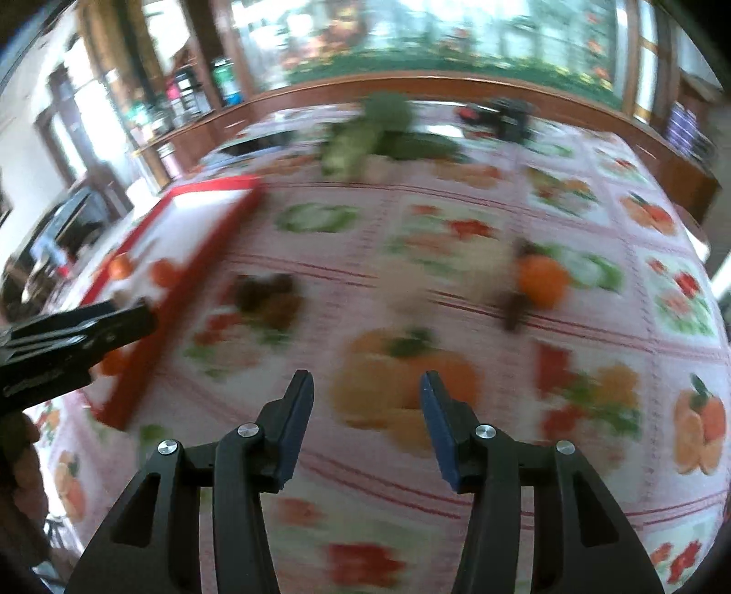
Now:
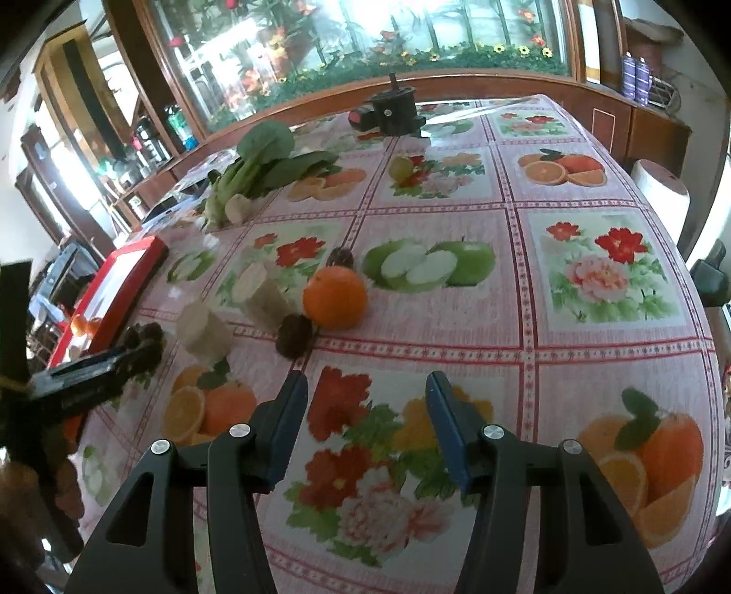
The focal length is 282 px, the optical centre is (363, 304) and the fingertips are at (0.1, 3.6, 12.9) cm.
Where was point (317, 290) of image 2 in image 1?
[539, 275]
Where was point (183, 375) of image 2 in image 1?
[358, 341]
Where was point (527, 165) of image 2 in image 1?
[626, 205]
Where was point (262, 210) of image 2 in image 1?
[405, 178]
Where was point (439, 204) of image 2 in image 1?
[577, 221]
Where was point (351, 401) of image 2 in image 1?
[562, 369]
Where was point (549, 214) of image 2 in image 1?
[647, 251]
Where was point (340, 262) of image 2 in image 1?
[534, 253]
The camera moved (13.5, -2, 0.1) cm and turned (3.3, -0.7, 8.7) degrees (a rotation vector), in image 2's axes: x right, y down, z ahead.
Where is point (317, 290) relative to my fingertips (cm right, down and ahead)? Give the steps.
Same point in image 1: (539, 275)
Lens distortion: too large to triangulate
Estimated depth ≈ 14.8 cm
Right of the camera = (x - centre x) · depth / focal length = (317 - 363) · 14.8 / 282 = -2.4 cm
Down from the camera = (y - centre y) · depth / focal length = (290 - 304) · 14.8 / 282 = -0.7 cm
From the fingertips = (right, down, depth) - fingertips = (-2.4, -0.7, 14.8) - (0.1, 3.6, 12.9) = (-2.5, -4.3, 1.9) cm
Between the fingers? no
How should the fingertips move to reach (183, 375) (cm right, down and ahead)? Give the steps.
Same point in image 1: (358, 341)
Lens distortion: too large to triangulate
Estimated depth ≈ 17.2 cm
Right of the camera ≈ -13.2 cm
Down from the camera ≈ 5.2 cm
From the fingertips = (right, down, depth) - fingertips = (-13.2, 5.2, 17.2) - (0.1, 3.6, 12.9) = (-13.3, 1.6, 4.3) cm
Between the fingers? no
